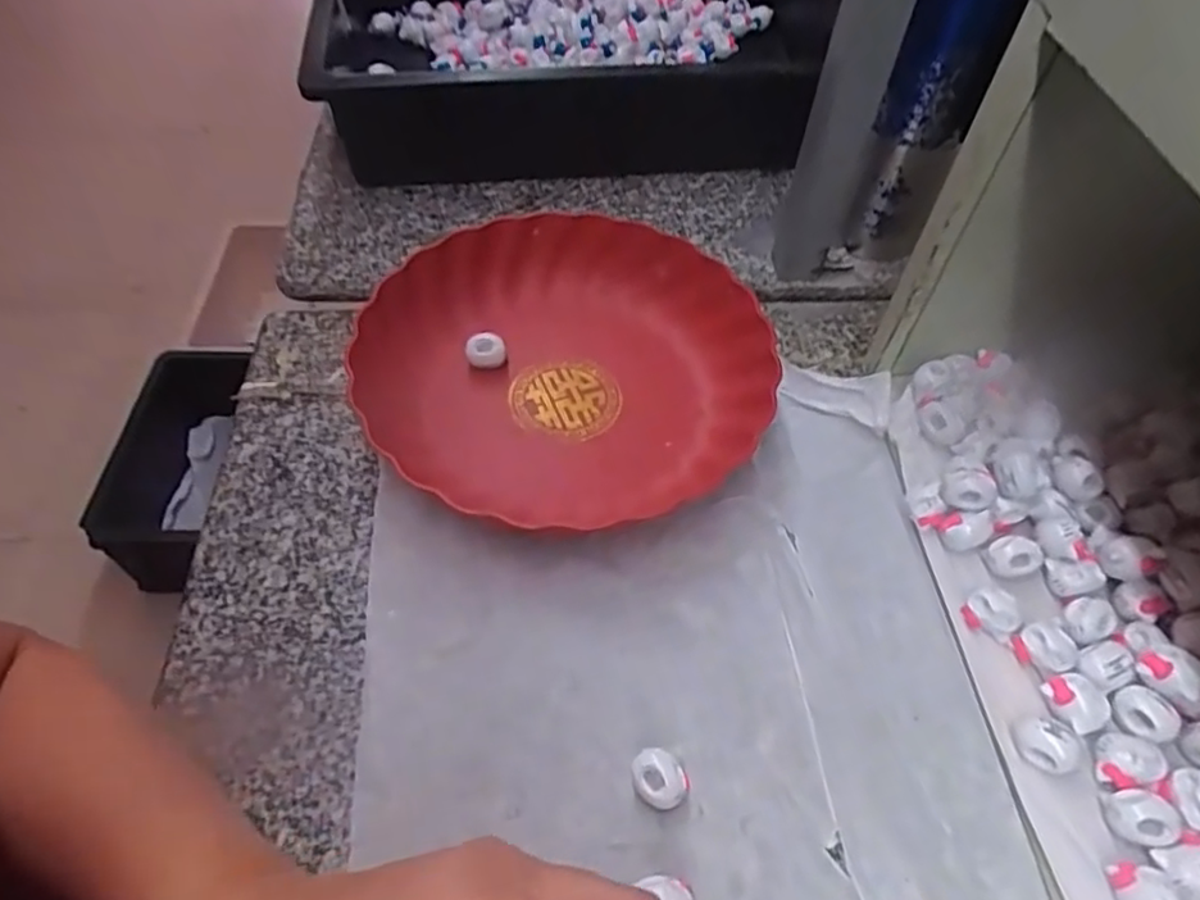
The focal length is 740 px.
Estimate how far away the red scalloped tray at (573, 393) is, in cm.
45.7
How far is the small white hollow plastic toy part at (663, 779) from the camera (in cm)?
32.6
